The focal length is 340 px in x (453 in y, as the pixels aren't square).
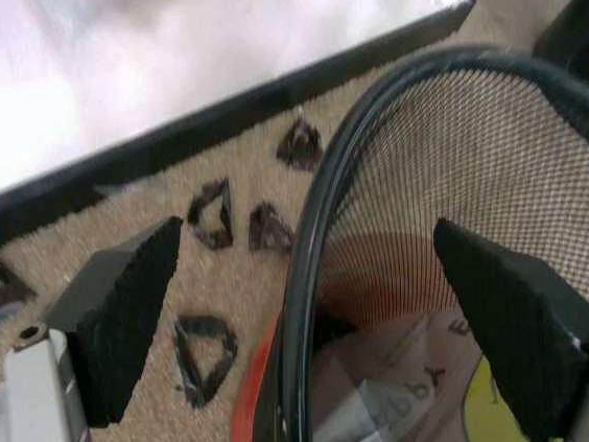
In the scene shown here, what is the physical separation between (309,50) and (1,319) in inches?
14.30

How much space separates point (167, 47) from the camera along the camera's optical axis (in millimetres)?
272

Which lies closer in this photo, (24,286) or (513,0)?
(24,286)

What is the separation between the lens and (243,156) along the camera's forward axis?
40.5cm

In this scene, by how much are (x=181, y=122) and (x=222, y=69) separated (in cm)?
5.9

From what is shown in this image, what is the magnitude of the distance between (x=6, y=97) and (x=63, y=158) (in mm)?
65

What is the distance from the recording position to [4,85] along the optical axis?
0.686 ft

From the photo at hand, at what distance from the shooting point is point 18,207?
27.6 cm

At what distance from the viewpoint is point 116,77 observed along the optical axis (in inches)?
10.20

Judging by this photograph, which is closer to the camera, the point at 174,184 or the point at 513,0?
the point at 174,184

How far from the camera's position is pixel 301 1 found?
0.33 meters

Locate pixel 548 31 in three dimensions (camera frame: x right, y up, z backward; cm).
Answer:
(49.0, 27.3, -67.8)

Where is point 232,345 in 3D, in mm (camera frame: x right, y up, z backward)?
(-61, -92, -330)

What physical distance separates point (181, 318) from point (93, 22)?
203 millimetres

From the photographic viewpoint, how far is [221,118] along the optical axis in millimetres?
373

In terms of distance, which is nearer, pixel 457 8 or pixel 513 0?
pixel 457 8

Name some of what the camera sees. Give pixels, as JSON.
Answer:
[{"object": "trash bin", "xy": [384, 186]}]

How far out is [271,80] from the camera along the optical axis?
0.39 meters
